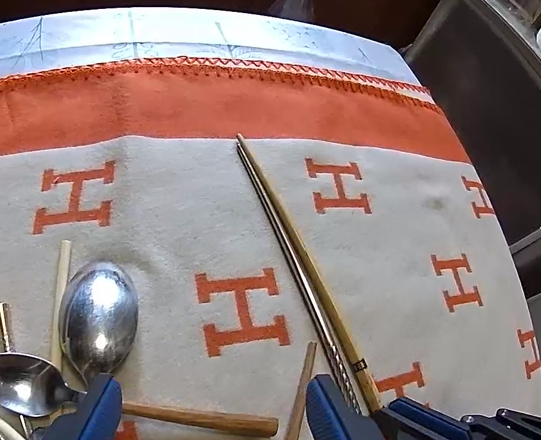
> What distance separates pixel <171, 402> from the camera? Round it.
Roughly 15 centimetres.
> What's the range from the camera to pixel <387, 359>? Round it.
Roughly 20 centimetres.
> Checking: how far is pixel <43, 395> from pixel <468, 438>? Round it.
Roughly 21 centimetres.
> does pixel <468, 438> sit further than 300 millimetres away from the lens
No.
